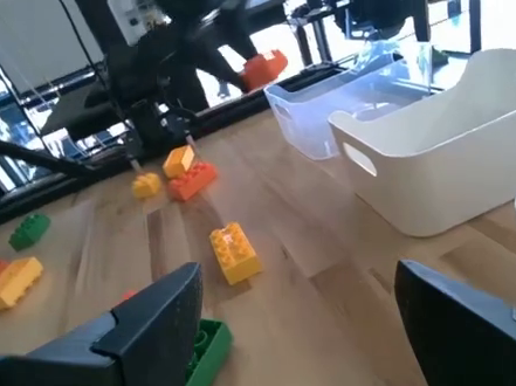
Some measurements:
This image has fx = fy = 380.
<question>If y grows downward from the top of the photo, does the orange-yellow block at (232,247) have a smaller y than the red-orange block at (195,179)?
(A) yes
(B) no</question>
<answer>B</answer>
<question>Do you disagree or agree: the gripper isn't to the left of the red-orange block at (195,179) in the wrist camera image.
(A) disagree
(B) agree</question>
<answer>B</answer>
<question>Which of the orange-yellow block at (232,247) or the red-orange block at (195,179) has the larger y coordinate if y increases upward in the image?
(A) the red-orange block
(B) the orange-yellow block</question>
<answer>A</answer>
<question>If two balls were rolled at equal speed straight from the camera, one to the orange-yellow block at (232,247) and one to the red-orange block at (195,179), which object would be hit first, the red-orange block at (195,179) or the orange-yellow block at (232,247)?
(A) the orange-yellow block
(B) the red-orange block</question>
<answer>A</answer>
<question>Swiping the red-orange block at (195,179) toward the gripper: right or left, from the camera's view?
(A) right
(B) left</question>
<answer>A</answer>
